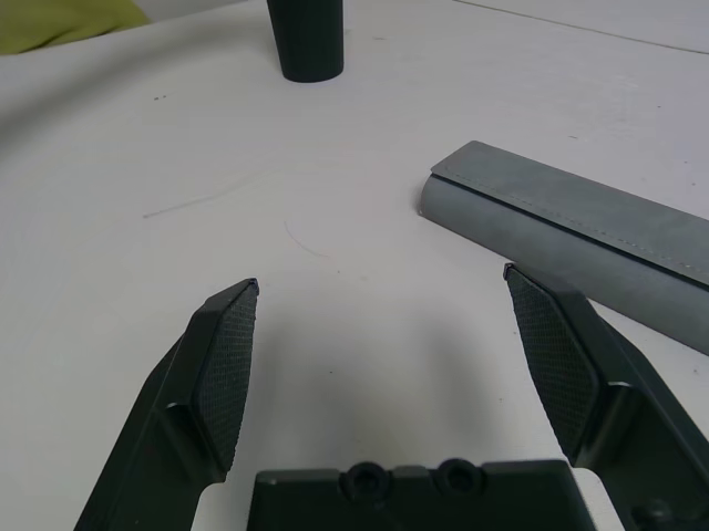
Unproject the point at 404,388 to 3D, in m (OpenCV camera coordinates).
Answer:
(0.023, 0.050, 0.174)

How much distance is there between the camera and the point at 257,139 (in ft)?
1.050

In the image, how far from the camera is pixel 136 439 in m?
0.072

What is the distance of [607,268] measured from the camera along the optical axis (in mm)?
189

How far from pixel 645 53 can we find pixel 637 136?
0.568 feet

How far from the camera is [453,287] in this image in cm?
21.3

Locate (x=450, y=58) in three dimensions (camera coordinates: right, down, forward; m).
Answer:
(0.099, -0.200, 0.418)

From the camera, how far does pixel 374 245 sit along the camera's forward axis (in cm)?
23.7

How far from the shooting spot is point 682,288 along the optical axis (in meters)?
0.174

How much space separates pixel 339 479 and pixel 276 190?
22.9cm

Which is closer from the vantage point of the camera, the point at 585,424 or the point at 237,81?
the point at 585,424

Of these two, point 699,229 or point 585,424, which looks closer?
point 585,424

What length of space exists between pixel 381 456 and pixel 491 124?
260 millimetres

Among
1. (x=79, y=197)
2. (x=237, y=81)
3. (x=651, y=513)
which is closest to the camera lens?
(x=651, y=513)

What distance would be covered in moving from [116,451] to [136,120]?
0.341 metres

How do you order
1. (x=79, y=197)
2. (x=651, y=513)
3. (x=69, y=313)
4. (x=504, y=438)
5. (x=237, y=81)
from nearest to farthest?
(x=651, y=513), (x=504, y=438), (x=69, y=313), (x=79, y=197), (x=237, y=81)

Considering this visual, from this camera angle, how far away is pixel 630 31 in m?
0.450

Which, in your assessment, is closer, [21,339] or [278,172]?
[21,339]

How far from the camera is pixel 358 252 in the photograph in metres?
0.233

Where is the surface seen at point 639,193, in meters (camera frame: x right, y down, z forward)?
(0.170, -0.042, 0.251)

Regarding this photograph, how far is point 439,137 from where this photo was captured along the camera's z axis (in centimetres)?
31.5

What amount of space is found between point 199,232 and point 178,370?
172 millimetres

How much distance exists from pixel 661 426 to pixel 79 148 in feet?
1.211
